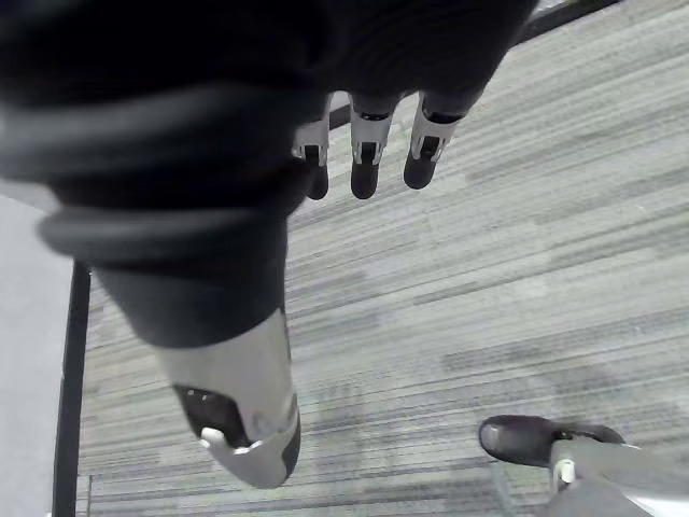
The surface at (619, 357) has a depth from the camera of 0.503 metres.
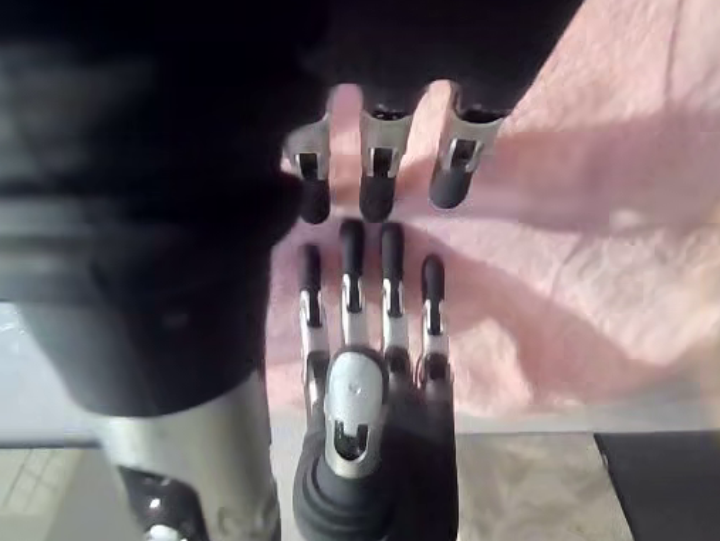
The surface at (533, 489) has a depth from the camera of 0.433 metres.
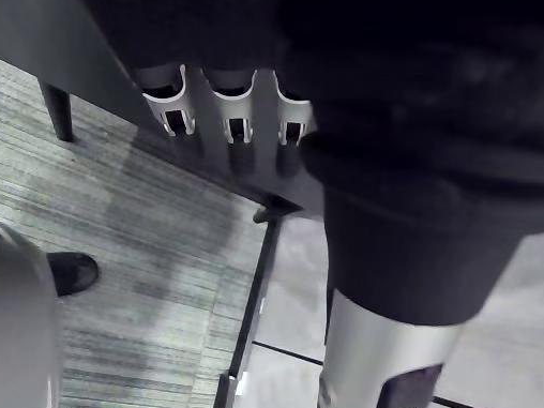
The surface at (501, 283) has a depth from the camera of 0.277 metres.
